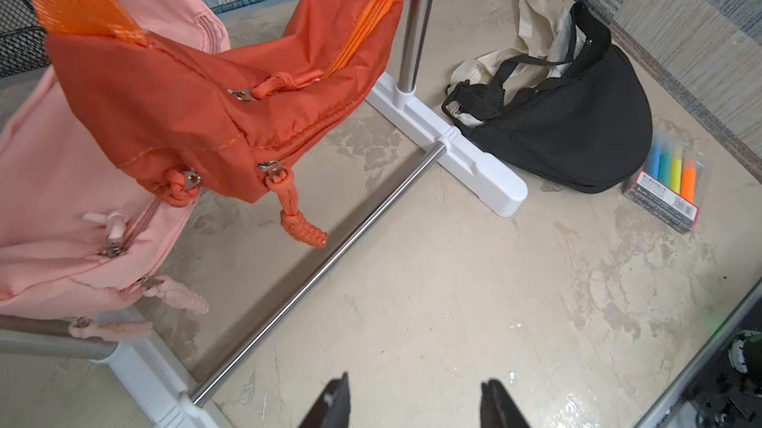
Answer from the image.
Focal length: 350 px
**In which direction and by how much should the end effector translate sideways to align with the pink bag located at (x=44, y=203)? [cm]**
I'd say 26.2 centimeters left.

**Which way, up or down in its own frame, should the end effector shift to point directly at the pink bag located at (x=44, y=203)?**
Shift down.

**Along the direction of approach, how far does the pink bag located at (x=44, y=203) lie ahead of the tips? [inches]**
That'd be 6.1 inches.

